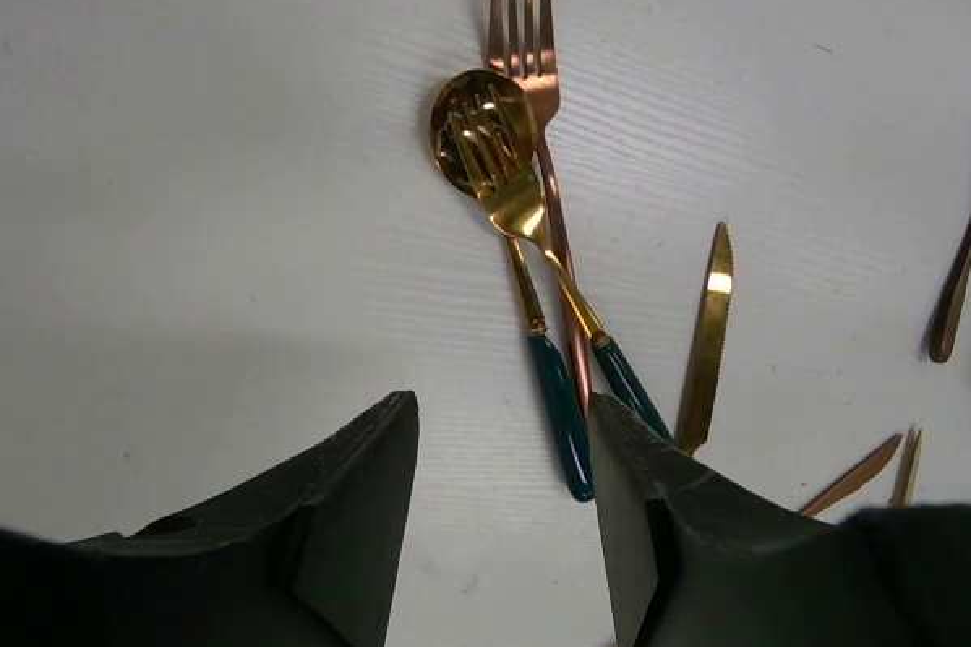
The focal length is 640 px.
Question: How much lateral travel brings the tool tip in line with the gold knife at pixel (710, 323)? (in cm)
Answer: Right: 9.2 centimetres

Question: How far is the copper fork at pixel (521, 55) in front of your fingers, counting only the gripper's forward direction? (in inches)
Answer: 5.6 inches

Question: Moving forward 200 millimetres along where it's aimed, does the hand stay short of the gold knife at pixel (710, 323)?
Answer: Nope

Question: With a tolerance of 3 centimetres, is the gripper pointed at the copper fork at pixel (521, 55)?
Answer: Yep

